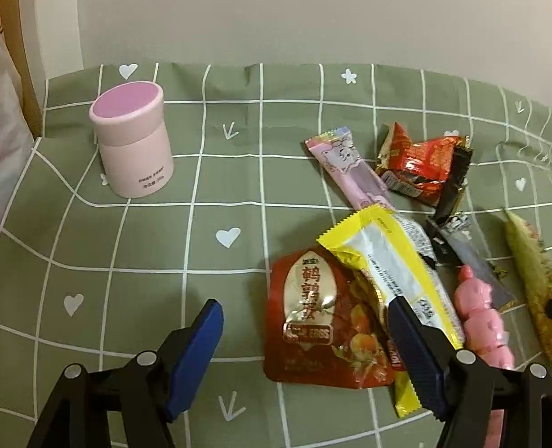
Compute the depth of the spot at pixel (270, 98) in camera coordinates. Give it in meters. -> The camera is 0.198 m from the spot at pixel (270, 98).
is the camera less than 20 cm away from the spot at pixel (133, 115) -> yes
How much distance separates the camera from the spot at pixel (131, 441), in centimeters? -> Its depth is about 4.1 cm.
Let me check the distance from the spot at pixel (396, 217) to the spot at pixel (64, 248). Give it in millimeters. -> roughly 210 mm
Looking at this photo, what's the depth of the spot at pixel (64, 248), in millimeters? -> It's 140 mm away.
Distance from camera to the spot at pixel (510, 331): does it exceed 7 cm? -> yes
